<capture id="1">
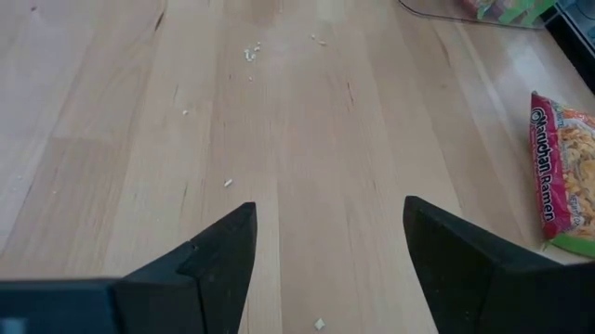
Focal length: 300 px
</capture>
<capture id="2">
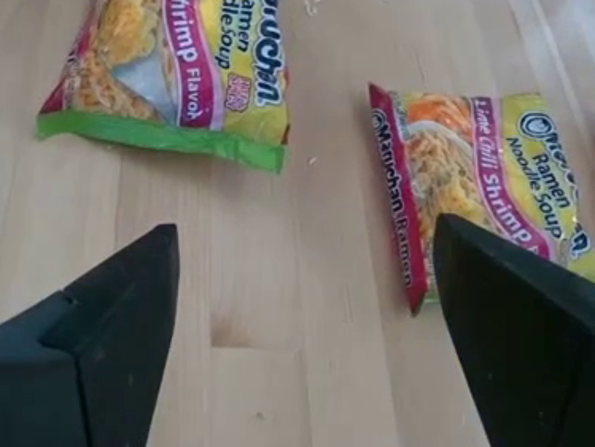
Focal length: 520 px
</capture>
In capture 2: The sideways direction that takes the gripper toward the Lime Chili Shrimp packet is left.
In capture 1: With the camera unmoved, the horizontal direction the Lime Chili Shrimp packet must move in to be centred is left.
